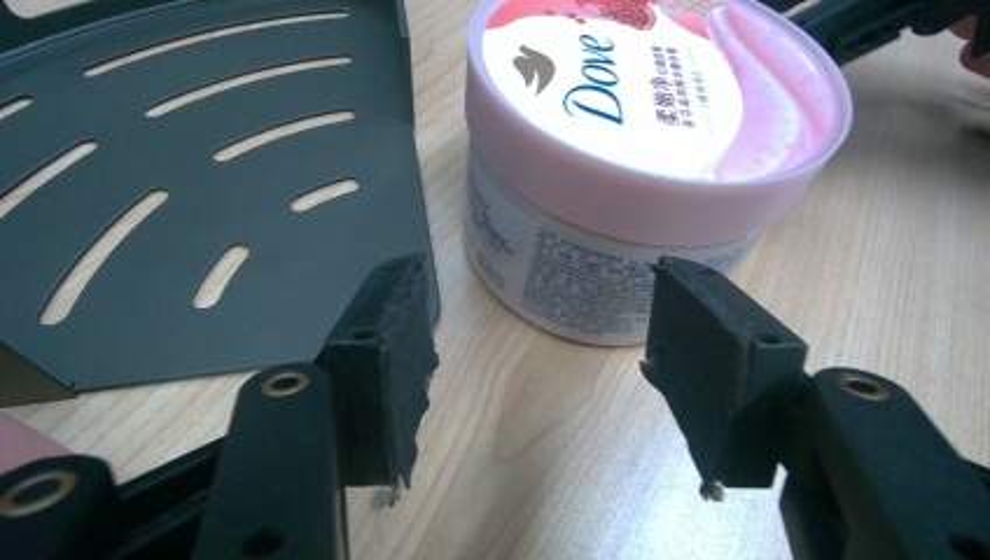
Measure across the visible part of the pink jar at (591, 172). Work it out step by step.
Actual size ≈ 8.1 cm
Edge pixels: (470, 172), (816, 172)
Size in pixels = 816 - 470 = 346 px
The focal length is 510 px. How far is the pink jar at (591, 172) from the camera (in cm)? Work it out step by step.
Distance = focal length × actual size / size in pixels = 510 × 8.1 / 346 = 11.9 cm
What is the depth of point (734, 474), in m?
0.076
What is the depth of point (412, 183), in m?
0.189
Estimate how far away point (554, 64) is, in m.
0.122
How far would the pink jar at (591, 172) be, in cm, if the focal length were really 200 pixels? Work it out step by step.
Distance = focal length × actual size / size in pixels = 200 × 8.1 / 346 = 4.7 cm
